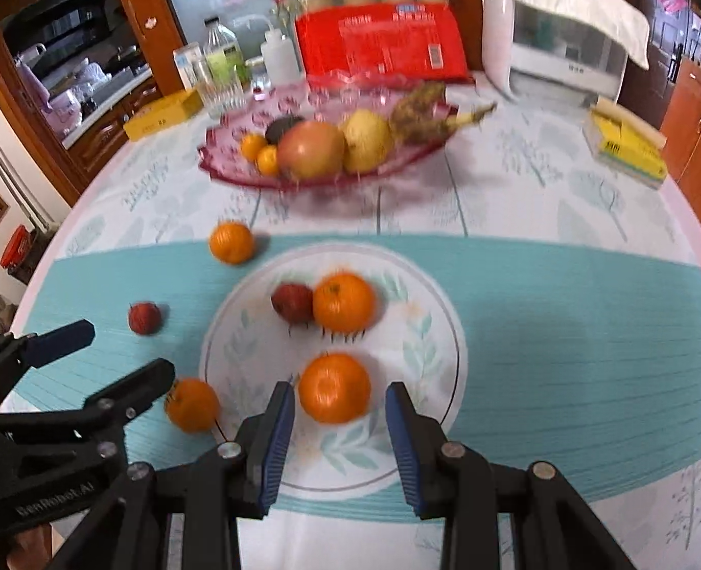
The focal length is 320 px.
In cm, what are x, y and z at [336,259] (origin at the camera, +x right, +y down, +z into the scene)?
(-1.2, -2.2, 26.7)

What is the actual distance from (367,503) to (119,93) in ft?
6.234

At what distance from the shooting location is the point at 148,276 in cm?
28.7

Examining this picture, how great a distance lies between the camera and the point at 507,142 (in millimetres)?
351

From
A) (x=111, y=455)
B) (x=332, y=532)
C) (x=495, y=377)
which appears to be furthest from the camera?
(x=495, y=377)

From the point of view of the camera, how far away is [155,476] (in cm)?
6.1

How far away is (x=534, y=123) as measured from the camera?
382mm

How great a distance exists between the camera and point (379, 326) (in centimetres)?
22.9

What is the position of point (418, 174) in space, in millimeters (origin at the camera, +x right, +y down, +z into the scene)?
(75, -121, 322)

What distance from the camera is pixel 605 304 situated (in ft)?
0.699

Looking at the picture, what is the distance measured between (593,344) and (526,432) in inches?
3.88

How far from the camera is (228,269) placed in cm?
27.6

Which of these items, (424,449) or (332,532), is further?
(332,532)

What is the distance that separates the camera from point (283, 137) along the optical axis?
0.266 metres

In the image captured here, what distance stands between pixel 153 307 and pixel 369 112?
0.274m

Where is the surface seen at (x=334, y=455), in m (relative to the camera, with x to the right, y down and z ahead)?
(-0.010, 0.110, 0.181)

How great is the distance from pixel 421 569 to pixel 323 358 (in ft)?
0.514

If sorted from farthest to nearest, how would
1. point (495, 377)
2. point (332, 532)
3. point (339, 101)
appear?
point (339, 101) → point (495, 377) → point (332, 532)

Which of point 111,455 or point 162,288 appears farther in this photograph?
point 162,288

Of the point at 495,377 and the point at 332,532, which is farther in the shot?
the point at 495,377

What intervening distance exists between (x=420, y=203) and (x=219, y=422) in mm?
264

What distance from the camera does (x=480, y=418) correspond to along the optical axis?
183mm

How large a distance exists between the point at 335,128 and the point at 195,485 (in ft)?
0.921
